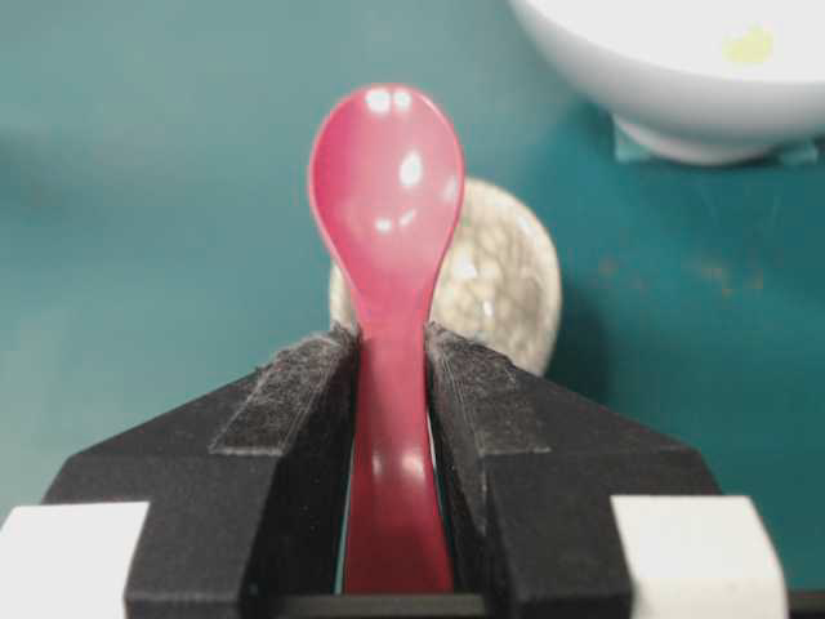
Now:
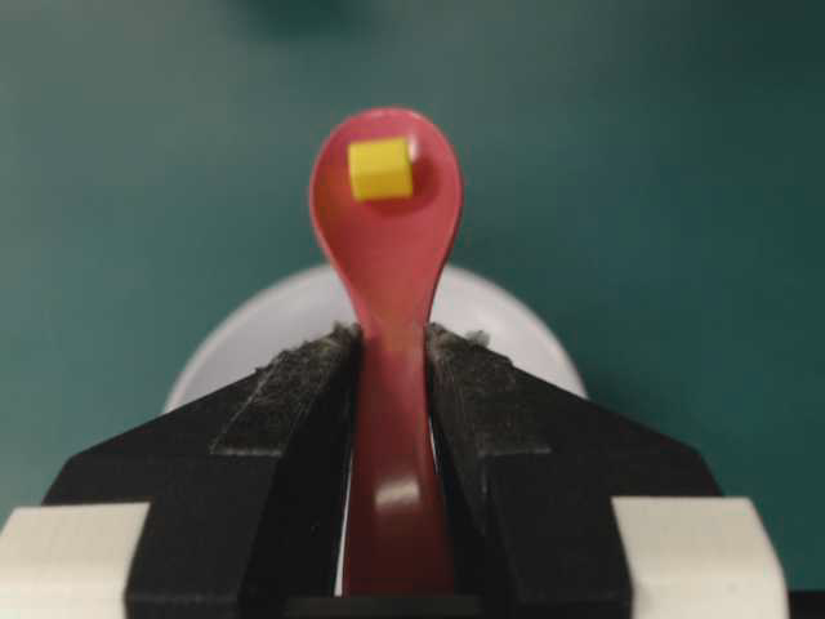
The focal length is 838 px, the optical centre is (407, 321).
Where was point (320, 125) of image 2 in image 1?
out of view
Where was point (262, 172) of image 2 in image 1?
out of view
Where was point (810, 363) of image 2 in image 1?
out of view
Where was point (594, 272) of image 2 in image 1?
out of view
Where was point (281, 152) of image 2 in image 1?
out of view
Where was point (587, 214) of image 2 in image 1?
out of view
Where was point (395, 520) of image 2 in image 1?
moved
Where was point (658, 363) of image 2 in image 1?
out of view
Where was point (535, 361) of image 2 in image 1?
out of view
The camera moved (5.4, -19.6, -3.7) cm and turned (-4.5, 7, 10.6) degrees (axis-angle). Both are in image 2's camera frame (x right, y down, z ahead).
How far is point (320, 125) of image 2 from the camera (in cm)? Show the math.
Same point in image 1: out of view, so can't triangulate
Estimated depth: about 45.6 cm
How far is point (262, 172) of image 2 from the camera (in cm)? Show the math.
Same point in image 1: out of view, so can't triangulate
Estimated depth: about 44.3 cm
